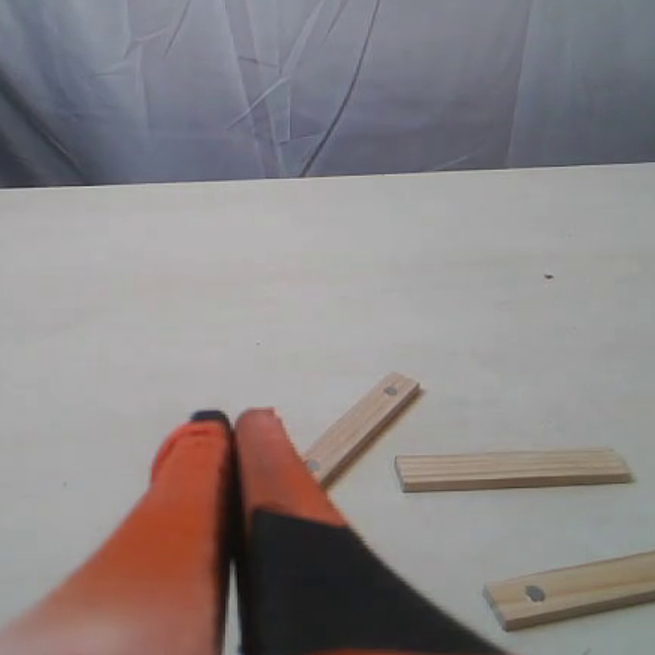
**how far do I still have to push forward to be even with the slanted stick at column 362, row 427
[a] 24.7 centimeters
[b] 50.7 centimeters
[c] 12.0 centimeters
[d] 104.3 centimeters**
[a]

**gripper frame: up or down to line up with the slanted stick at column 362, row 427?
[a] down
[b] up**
[a]

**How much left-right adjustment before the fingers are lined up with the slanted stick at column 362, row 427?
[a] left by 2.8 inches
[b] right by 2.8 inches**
[b]

